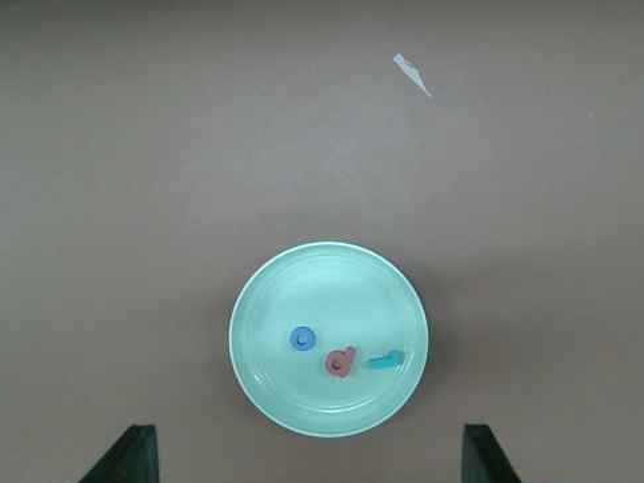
How far forward of the tool tip is the green plate at (335, 288), along the tool axis? 36.4 cm.
